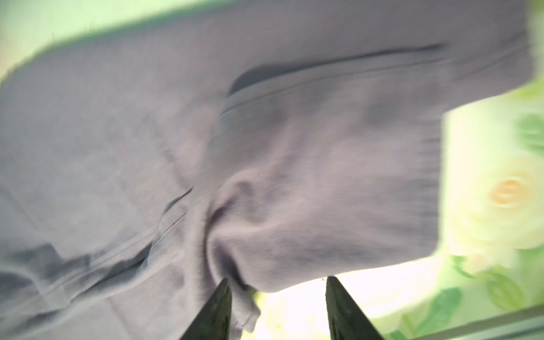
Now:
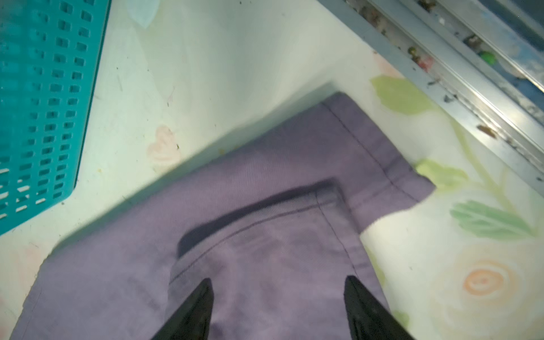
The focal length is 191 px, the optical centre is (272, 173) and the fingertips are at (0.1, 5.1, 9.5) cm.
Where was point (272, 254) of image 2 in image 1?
[344, 116]
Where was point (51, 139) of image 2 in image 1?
out of view
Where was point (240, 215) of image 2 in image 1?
[326, 61]
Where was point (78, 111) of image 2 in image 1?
out of view
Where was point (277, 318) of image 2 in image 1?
[315, 192]
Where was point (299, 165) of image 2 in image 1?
[420, 18]
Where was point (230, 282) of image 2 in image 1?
[284, 139]
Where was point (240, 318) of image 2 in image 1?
[279, 181]
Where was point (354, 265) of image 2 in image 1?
[430, 139]
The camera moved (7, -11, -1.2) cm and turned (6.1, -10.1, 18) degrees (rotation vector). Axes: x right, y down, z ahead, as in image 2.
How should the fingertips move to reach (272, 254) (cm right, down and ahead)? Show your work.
In image 1: (344, 116)
Lens distortion: small
With the camera's turn undone = (344, 116) rotated by (-6.1, 10.1, -18) degrees = (362, 108)
Disparity in y = 108 − 254 = -146 px
Pixels from centre = 108 − 173 = -65 px
Depth = (focal length × move down − pixels from centre × move ahead) ÷ disparity = (191 × (-11) − (-65) × (-1.2)) ÷ (-146) = (-2101 − 78) ÷ (-146) = -2179 ÷ (-146) = 14.9 cm
Right of the camera ≈ -0.1 cm
Down from the camera ≈ 5.9 cm
From the fingertips = (right, down, depth) − fingertips = (-0.1, 5.9, 14.9) − (0.1, 5.1, 9.5) = (-0.2, 0.8, 5.4) cm
Between the fingers? no
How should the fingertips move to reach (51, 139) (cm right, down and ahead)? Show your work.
In image 1: out of view, so can't triangulate
Depth ≈ 16.4 cm
Right of the camera ≈ -19.1 cm
Down from the camera ≈ -2.8 cm
From the fingertips = (right, down, depth) − fingertips = (-19.1, -2.8, 16.4) − (0.1, 5.1, 9.5) = (-19.2, -7.9, 6.9) cm
Between the fingers? no
